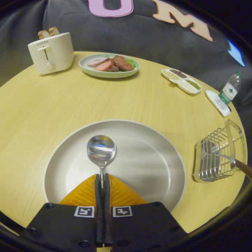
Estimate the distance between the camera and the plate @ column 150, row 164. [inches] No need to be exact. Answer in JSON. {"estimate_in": 7}
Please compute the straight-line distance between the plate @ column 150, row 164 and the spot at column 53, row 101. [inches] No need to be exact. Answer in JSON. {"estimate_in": 10}
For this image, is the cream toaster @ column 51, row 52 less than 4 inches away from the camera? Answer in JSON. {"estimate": false}
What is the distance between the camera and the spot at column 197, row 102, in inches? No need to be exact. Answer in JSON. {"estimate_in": 13}
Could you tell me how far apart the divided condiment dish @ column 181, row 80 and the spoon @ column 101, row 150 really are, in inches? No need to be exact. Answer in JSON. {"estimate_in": 16}
